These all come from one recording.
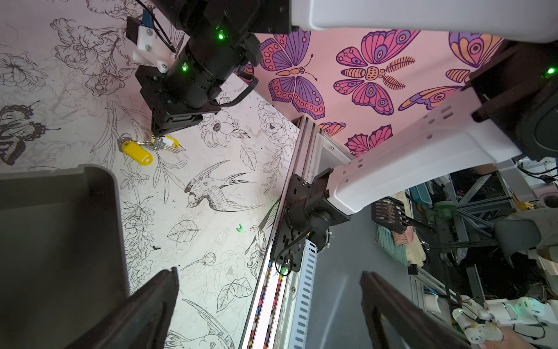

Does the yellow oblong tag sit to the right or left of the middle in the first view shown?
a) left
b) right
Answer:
a
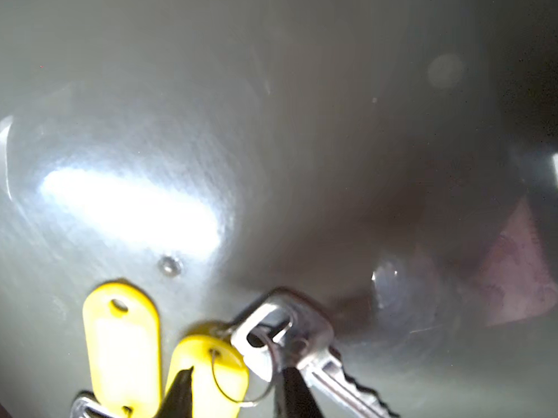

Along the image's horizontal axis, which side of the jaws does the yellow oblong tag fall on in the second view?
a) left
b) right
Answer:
a
